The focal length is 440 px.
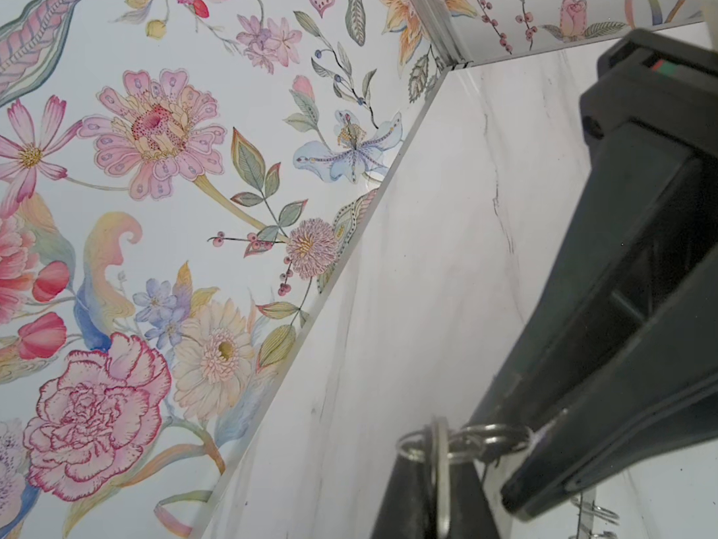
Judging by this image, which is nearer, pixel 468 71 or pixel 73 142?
pixel 73 142

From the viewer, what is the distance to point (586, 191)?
9.5 centimetres

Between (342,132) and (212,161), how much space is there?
0.724 ft

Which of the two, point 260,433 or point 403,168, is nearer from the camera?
point 260,433

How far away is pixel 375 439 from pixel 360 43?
578 mm

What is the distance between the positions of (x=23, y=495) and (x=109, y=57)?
0.430 meters

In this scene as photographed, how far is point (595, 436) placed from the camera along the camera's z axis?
87 millimetres

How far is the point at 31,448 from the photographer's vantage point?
0.533m

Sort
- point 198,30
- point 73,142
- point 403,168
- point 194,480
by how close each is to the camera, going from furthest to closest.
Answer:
point 403,168 → point 194,480 → point 198,30 → point 73,142

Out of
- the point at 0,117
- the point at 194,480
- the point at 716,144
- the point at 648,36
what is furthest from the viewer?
the point at 194,480

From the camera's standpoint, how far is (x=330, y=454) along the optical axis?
0.536m

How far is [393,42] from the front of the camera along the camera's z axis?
0.779 meters

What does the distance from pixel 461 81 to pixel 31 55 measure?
59.3 cm

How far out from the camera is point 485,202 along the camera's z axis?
1.894ft

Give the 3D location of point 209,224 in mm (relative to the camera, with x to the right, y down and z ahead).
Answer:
(-188, -59, 620)

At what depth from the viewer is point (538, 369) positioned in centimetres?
9.6

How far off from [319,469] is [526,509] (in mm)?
469

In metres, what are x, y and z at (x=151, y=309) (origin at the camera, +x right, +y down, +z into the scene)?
(-0.240, 0.040, 0.588)

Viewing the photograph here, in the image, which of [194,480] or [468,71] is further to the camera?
[468,71]

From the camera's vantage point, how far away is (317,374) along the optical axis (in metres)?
0.615

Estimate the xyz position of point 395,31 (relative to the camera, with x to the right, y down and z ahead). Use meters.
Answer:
(0.069, -0.408, 0.777)

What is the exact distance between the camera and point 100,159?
0.533 m

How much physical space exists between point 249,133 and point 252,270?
0.179 m
